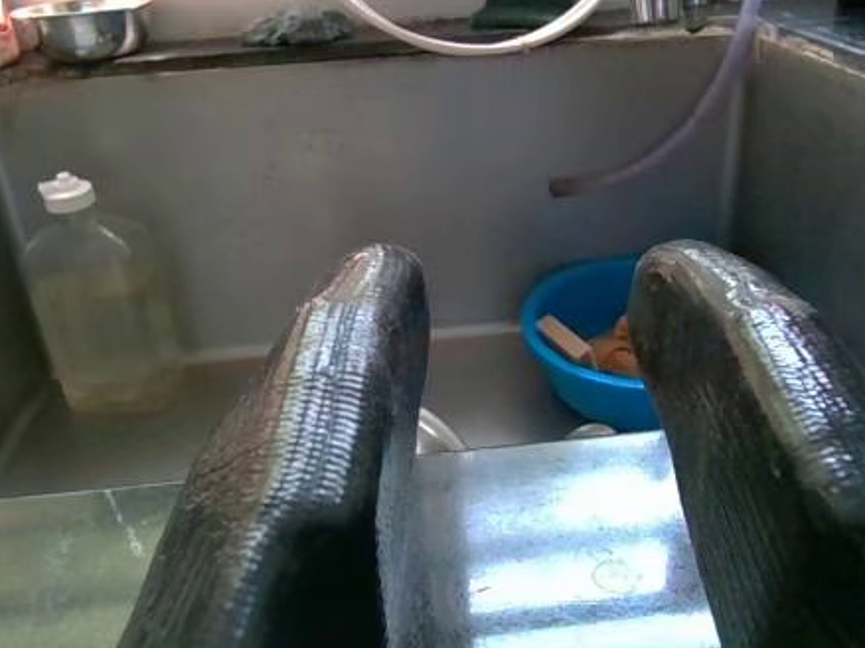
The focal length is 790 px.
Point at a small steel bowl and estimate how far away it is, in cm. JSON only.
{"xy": [95, 28], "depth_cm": 51.0}
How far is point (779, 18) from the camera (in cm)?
52.7
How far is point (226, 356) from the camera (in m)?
0.602
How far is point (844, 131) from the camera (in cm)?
43.5
